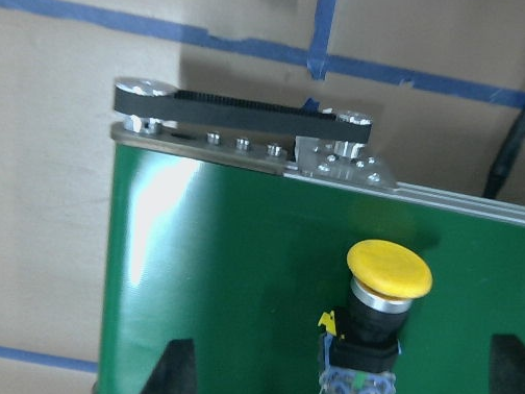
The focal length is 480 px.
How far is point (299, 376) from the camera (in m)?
0.252
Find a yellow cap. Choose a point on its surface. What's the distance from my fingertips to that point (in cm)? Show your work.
Where the fingertips would meet: at (338, 347), depth ≈ 16.0 cm
Yellow cap: at (382, 265), depth ≈ 21.8 cm
Ahead = object depth - fingertip depth = 21.8 - 16.0 = 5.8 cm
Right of the fingertips ≈ 2.5 cm
Down from the fingertips ≈ -1.6 cm
Straight-line distance = √(ahead² + right² + down²) = √(5.8² + 2.5² + (-1.6)²) = 6.5 cm
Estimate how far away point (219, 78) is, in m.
0.277
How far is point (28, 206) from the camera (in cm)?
30.4
